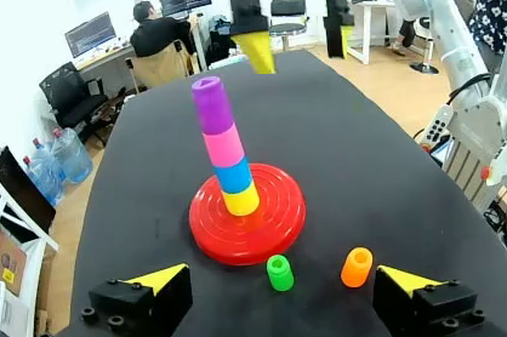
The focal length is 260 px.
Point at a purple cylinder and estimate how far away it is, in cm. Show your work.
Pixel: (214, 109)
Edge pixels: (197, 109), (229, 101)
Span in the image = √((229 - 197)² + (109 - 101)²) = 33 px
Real span ≈ 3.4 cm
Distance = focal length · real span / span in the image = 260 · 3.4 / 33 = 26.8 cm
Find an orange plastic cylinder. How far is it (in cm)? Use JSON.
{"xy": [357, 267], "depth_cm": 25.0}
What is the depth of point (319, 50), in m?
2.740
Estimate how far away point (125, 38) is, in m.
2.238
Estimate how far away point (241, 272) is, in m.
0.314
